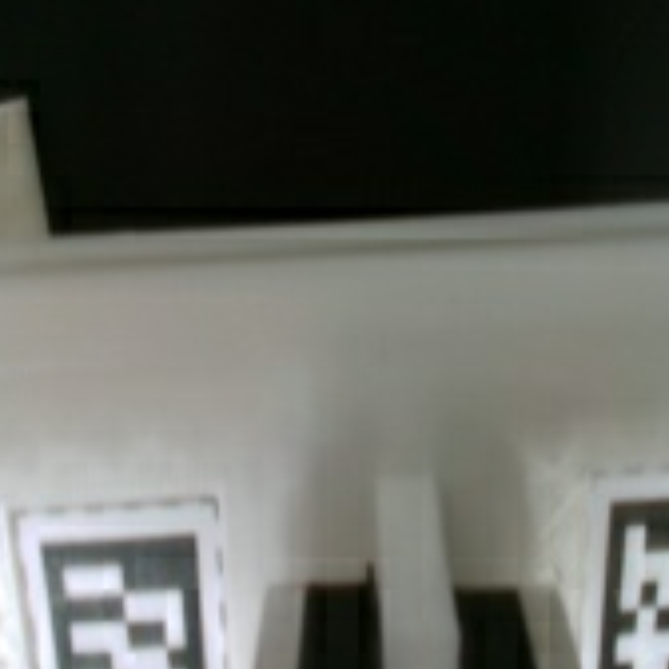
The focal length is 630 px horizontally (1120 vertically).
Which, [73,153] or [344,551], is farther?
[73,153]

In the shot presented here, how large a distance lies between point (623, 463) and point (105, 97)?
0.103 m

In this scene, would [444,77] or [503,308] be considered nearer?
[503,308]

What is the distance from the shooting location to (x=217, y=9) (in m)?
0.125

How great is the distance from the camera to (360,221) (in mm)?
134

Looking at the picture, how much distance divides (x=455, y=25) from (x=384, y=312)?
65mm

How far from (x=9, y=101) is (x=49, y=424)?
66mm

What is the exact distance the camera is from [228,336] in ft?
0.247

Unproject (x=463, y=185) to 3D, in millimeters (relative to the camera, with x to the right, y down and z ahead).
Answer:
(28, -18, 132)

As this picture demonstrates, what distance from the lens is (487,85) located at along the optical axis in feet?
0.421

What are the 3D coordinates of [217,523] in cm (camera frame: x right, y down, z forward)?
(-1.5, 1.3, 8.1)

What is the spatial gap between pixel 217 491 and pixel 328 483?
14 millimetres

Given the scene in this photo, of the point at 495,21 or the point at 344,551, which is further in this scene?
the point at 495,21

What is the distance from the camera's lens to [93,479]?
0.080 metres

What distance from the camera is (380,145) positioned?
131mm

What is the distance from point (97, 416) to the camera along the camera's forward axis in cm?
7.8

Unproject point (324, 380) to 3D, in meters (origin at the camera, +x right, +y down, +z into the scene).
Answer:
(-0.001, 0.003, 0.076)

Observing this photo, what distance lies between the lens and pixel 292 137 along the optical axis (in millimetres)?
130

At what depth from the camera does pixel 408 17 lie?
126 mm

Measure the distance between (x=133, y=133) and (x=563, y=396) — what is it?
0.301ft

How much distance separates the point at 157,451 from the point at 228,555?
0.012m
